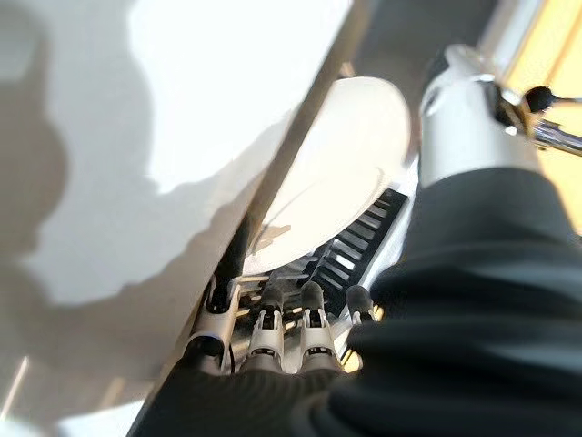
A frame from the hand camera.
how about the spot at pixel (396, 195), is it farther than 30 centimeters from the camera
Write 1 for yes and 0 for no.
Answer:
1
